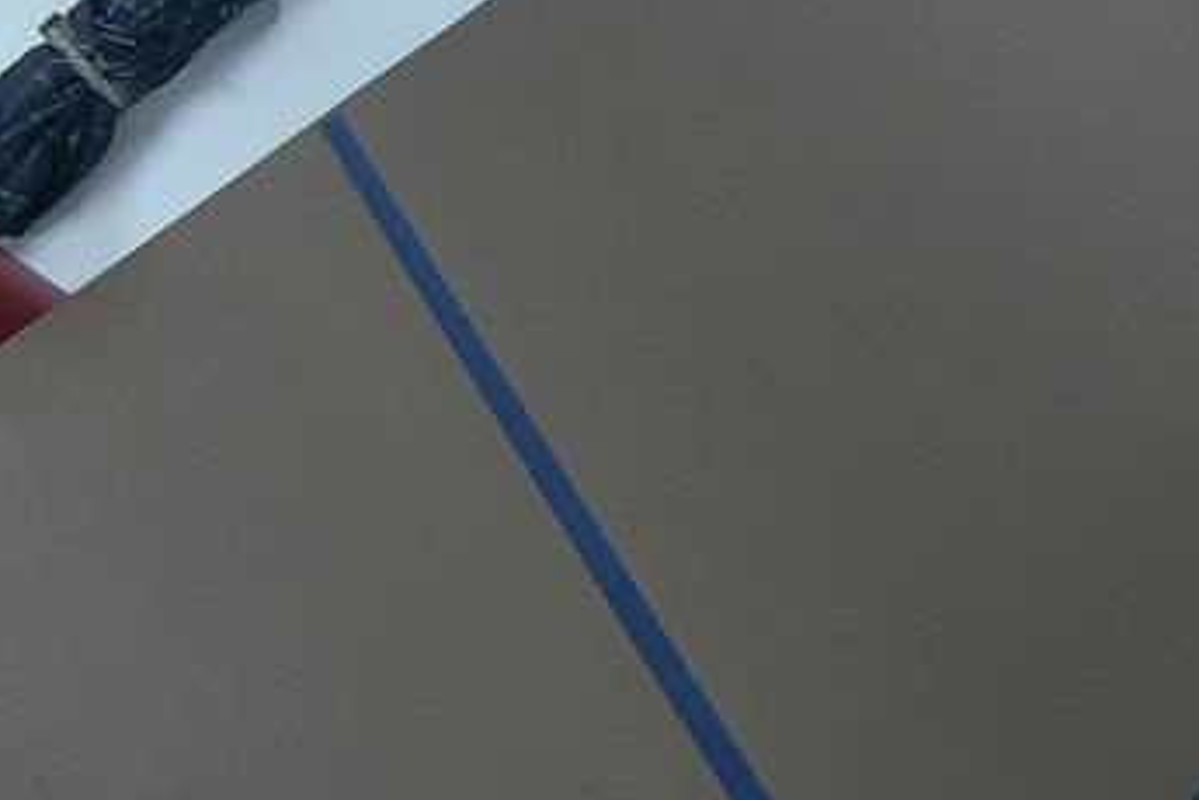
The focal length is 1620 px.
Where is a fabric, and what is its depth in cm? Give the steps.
Pixel: (33, 140)
Edge pixels: (49, 20), (129, 102)
Size in pixels = √((129 − 49)² + (102 − 20)²) = 115 px
Physical size ≈ 5.2 cm
Depth = focal length × physical size / size in pixels = 1620 × 5.2 / 115 = 73.3 cm
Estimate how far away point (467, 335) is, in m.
0.565
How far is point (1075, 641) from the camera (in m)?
0.464
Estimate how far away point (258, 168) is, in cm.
62.5
